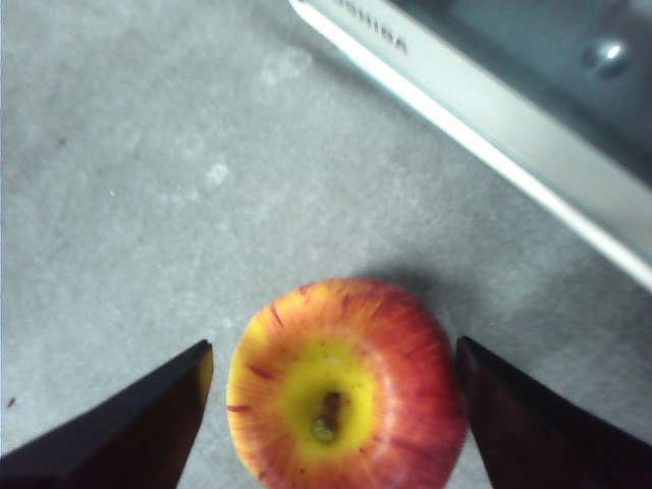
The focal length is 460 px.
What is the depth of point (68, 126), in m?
0.227
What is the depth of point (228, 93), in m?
0.215
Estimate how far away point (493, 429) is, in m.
0.099
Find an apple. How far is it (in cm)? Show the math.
Location: (344, 399)
Edges: (228, 383), (456, 383)
Span in pixels = 456 - 228 = 228 px
Real span ~ 6.2 cm
Distance from the camera = focal length * real span / span in pixels = 460 * 6.2 / 228 = 12.5 cm
